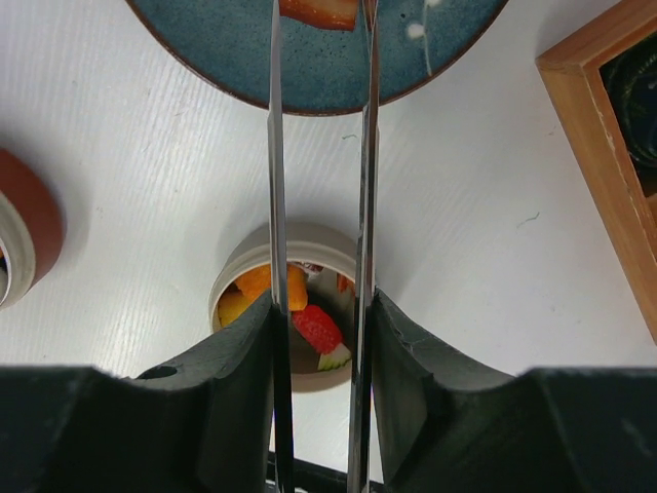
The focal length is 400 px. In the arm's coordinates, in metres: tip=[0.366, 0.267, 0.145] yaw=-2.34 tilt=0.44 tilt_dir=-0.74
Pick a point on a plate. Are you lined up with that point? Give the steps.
Plate: at (218, 36)
Where the gripper would land: (327, 188)
Gap right in the picture ≈ -0.057 m
Gap up in the picture ≈ 0.089 m
Picture right, in the arm's axes = (cos(yaw), sin(yaw)) = (cos(-2.34), sin(-2.34)) = (-0.696, -0.718)
Picture up, in the arm's axes = (-sin(yaw), cos(yaw)) = (0.718, -0.696)
Move = gap right * picture right + gap up * picture up = -0.057 * (-0.696, -0.718) + 0.089 * (0.718, -0.696) = (0.104, -0.021) m
Goal = tip + move = (0.366, 0.267) + (0.104, -0.021) = (0.470, 0.246) m
Length of the move = sqrt(0.104^2 + (-0.021)^2) = 0.106 m
Lined up (within 0.02 m)? 0.106 >= 0.02, so no
